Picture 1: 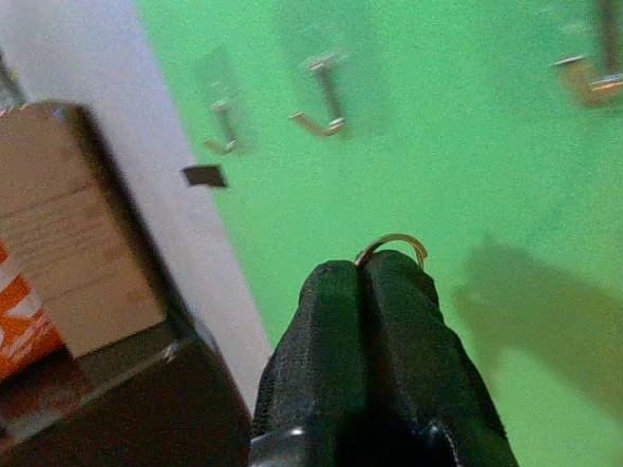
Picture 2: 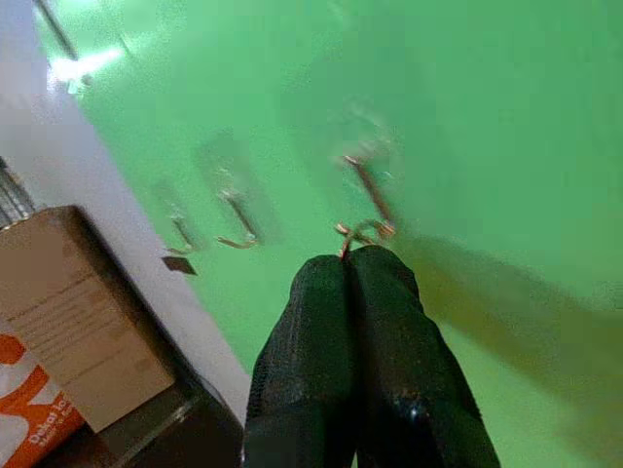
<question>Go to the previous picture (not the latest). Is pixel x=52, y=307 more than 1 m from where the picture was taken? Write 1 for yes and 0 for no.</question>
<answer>0</answer>
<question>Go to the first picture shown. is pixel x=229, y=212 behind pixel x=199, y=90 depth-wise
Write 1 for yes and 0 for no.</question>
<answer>1</answer>
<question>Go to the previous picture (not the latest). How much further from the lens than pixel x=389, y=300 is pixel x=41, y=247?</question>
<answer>About 0.589 m</answer>
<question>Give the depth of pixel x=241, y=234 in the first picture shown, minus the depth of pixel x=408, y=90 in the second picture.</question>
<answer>0.226 m</answer>
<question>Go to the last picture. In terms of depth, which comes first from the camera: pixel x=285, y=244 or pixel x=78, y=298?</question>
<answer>Pixel x=285, y=244</answer>
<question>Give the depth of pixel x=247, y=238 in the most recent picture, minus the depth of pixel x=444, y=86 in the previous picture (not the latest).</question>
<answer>0.080 m</answer>
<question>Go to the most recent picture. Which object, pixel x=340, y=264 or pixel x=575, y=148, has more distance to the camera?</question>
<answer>Pixel x=340, y=264</answer>
